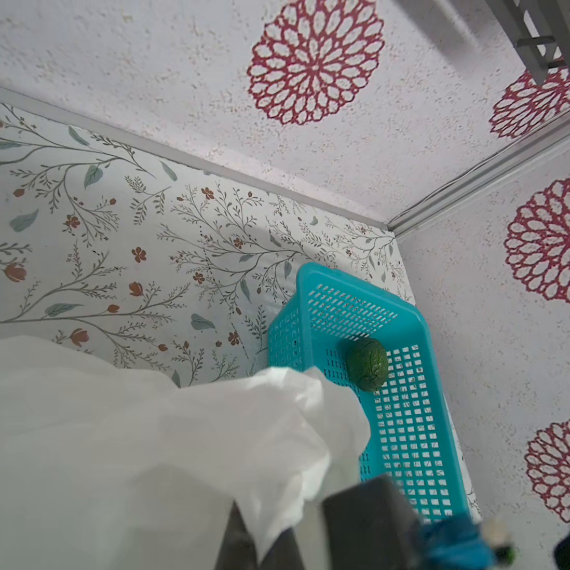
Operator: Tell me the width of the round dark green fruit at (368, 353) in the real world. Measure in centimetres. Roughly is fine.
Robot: about 6 centimetres
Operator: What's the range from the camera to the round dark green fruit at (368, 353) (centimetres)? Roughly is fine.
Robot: about 53 centimetres
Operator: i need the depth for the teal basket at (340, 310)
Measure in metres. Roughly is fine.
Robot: about 0.47 metres
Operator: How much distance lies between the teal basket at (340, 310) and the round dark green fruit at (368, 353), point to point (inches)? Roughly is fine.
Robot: about 4 inches
